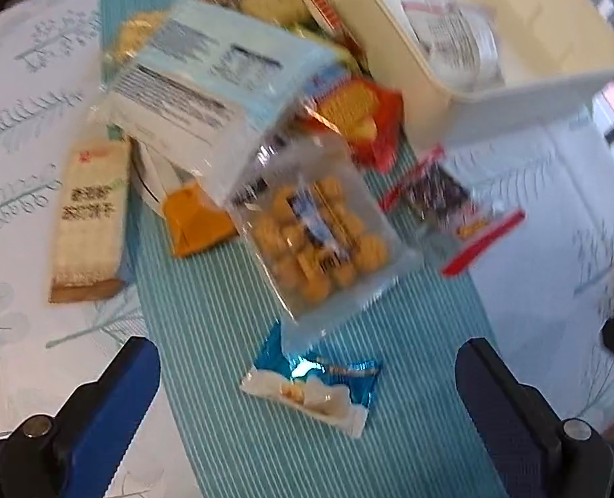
Relative to the camera, point column 81, row 304 sits at a depth of 26.6 centimetres.
In camera coordinates, point column 231, row 314 has a depth of 27.1 centimetres.
Relative to the camera, point column 217, row 63 sits at a depth of 25.9 centimetres.
The estimated distance from point column 546, row 1 to point column 418, row 79 is 25.4 centimetres.
